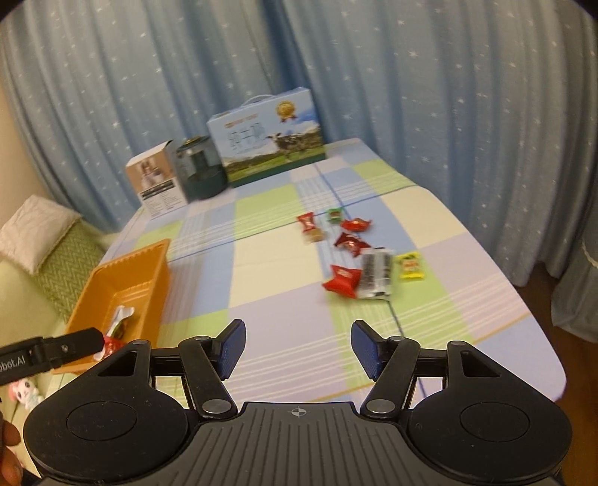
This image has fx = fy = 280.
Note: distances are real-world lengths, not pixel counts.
The distance of pixel column 419, row 278 from pixel column 188, row 107 is about 965 mm.
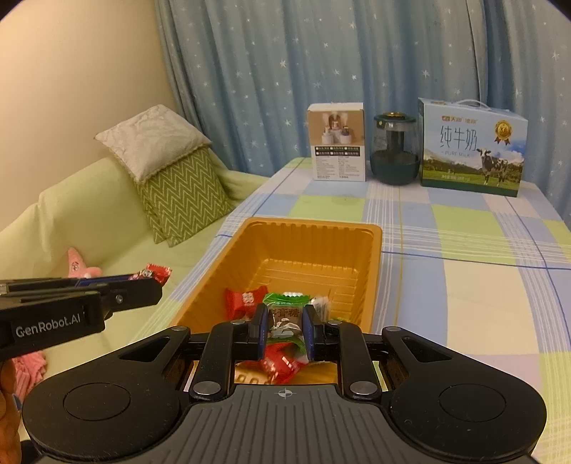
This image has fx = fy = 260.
The distance of pixel column 369, row 56 from pixel column 402, row 121 is about 401 mm.
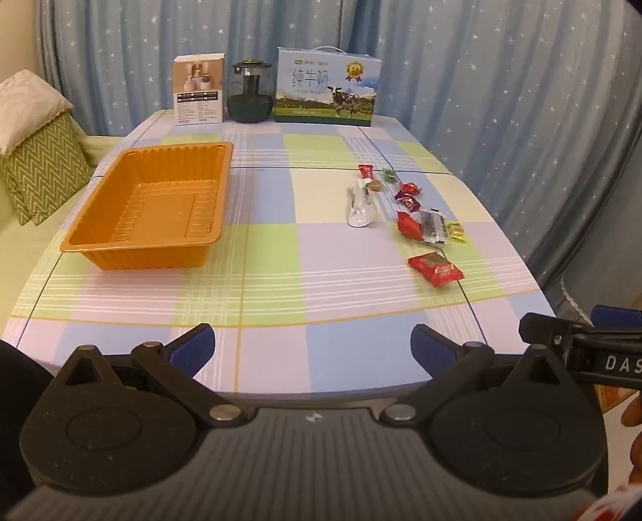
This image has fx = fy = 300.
The distance of pixel column 243, row 327 from pixel column 296, row 483 is about 281 mm.
